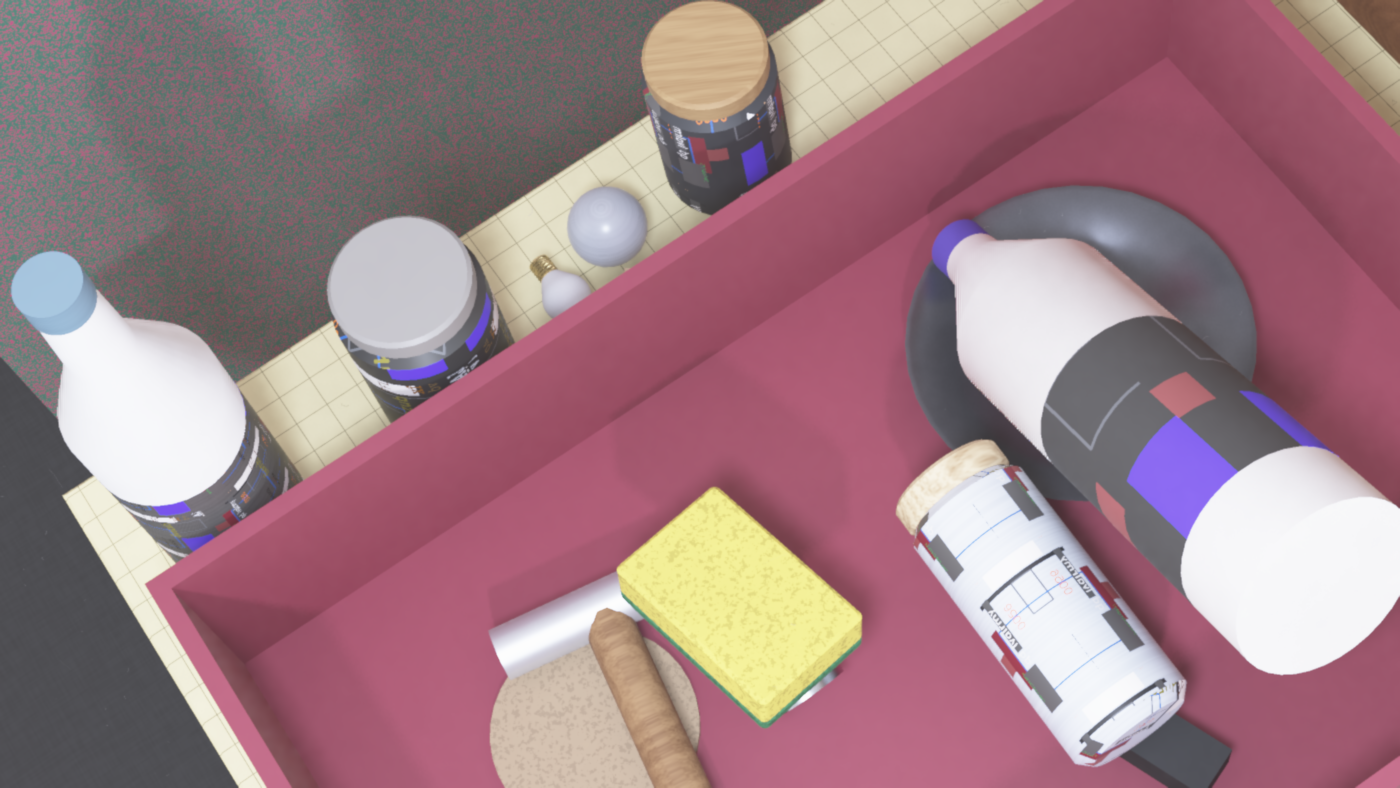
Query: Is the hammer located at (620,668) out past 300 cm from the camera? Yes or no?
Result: no
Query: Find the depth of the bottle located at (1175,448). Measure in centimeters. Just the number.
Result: 104.0
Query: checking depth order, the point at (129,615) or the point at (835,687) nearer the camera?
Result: point at (835,687)
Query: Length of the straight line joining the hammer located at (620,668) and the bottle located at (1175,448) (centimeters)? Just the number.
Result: 29.9
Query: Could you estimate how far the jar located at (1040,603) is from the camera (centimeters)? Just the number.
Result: 110.9
